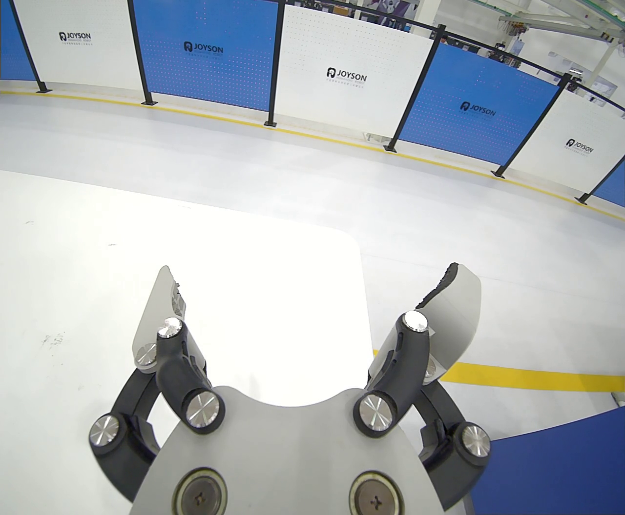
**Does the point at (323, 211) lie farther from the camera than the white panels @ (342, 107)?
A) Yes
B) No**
B)

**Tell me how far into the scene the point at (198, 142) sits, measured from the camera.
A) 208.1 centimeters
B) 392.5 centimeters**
A)

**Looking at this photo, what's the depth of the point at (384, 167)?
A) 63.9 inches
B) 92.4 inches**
B)

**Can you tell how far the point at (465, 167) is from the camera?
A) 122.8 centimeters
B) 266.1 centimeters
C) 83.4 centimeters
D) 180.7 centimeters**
B)

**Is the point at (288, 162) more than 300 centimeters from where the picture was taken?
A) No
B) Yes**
A)

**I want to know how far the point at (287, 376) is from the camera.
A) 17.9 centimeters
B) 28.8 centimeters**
B)

